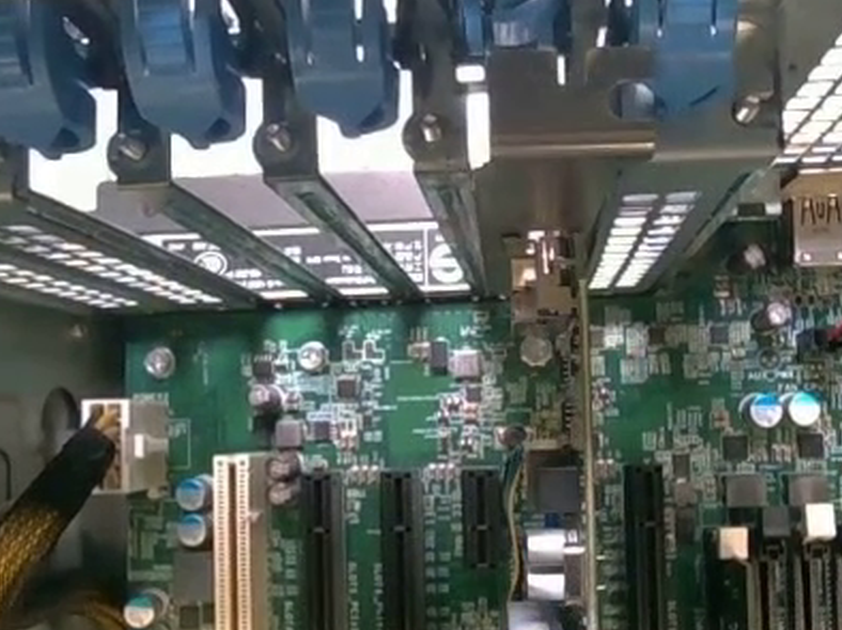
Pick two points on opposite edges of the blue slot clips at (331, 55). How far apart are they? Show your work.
Actual size ~ 1.1 cm
Edges: (292, 62), (389, 47)
Apparent size = sqrt((389 - 292)**2 + (62 - 47)**2) = 98 px
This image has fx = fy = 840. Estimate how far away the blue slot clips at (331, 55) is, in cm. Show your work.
Distance from the camera = focal length * actual size / apparent size = 840 * 1.1 / 98 = 9.4 cm
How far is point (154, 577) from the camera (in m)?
0.222
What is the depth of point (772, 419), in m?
0.205
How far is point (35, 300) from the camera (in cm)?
19.2
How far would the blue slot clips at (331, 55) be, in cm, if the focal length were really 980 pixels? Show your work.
Distance from the camera = focal length * actual size / apparent size = 980 * 1.1 / 98 = 11.0 cm
